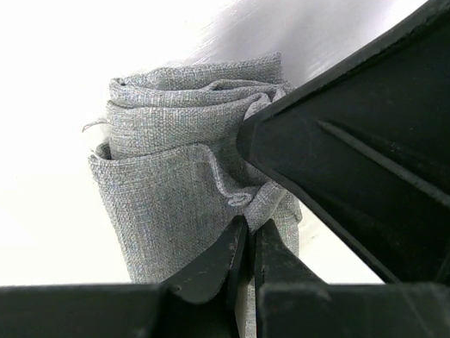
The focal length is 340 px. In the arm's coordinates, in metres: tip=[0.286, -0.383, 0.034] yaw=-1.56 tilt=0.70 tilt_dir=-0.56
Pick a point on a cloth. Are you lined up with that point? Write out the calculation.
Cloth: pixel (172, 176)
Going straight down, the gripper lands at: (239, 207)
Offset right in the image ≈ -0.034 m
Offset up in the image ≈ 0.026 m
Image right, in the arm's axes = (cos(yaw), sin(yaw)) = (cos(-1.56), sin(-1.56)) = (0.011, -1.000)
Image up, in the arm's axes = (-sin(yaw), cos(yaw)) = (1.000, 0.011)
Move = offset right · image right + offset up · image up = -0.034 · (0.011, -1.000) + 0.026 · (1.000, 0.011) = (0.026, 0.034) m
Goal = tip + move = (0.286, -0.383) + (0.026, 0.034) = (0.312, -0.349) m
Distance to move = √(0.026² + 0.034²) = 0.043 m
Lined up (within 0.02 m)? 0.043 ≥ 0.02, so no
